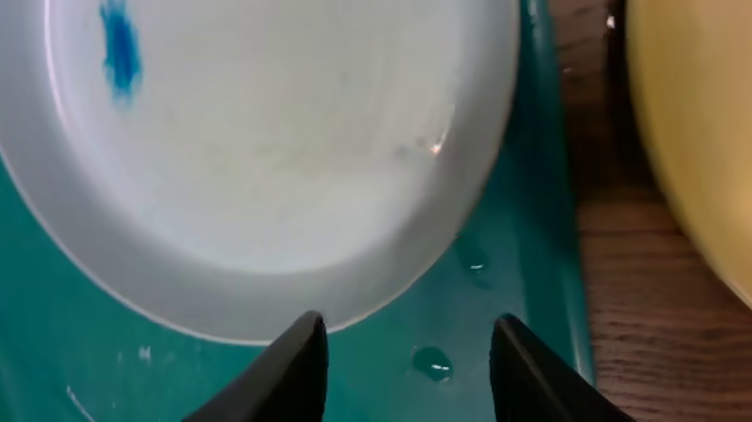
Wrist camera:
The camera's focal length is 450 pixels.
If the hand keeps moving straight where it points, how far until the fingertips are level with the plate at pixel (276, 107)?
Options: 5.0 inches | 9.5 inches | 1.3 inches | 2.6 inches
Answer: 2.6 inches
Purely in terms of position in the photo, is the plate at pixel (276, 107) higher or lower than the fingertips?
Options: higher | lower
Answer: higher
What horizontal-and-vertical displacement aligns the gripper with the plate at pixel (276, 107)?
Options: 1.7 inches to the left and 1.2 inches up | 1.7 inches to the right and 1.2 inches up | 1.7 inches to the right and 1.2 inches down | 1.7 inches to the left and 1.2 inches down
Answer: 1.7 inches to the left and 1.2 inches up
